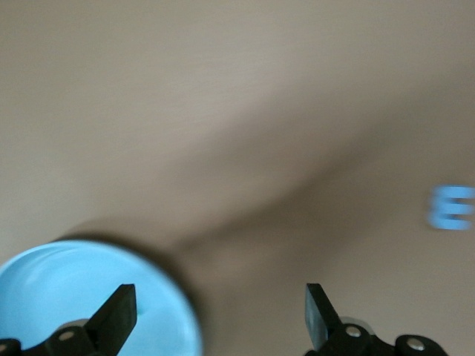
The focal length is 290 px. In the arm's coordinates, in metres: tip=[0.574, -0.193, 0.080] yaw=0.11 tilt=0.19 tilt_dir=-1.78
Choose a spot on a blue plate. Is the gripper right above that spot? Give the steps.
Blue plate: at (55, 285)
Spot straight below the gripper: (233, 226)
Offset right in the picture ~ -0.167 m
Offset up in the picture ~ -0.058 m
Picture right, in the arm's axes = (cos(yaw), sin(yaw)) = (cos(0.11), sin(0.11)) = (0.994, 0.110)
Picture up, in the arm's axes = (-sin(yaw), cos(yaw)) = (-0.110, 0.994)
Move = offset right * picture right + offset up * picture up = -0.167 * (0.994, 0.110) + (-0.058) * (-0.110, 0.994) = (-0.160, -0.076) m
Target = tip + move = (0.574, -0.193) + (-0.160, -0.076) = (0.414, -0.269) m
Length of the move = sqrt((-0.160)**2 + (-0.076)**2) = 0.177 m
Lined up (within 0.02 m)? 0.177 >= 0.02, so no
